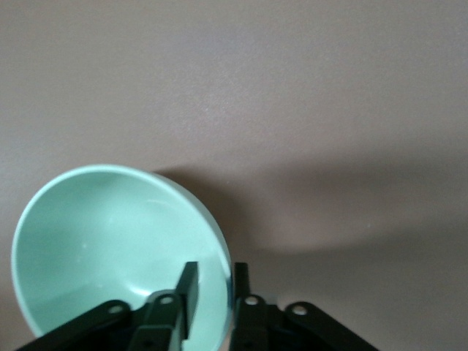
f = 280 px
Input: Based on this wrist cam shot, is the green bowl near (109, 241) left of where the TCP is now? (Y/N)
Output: Y.
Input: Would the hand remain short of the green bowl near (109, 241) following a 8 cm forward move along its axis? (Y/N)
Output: N.
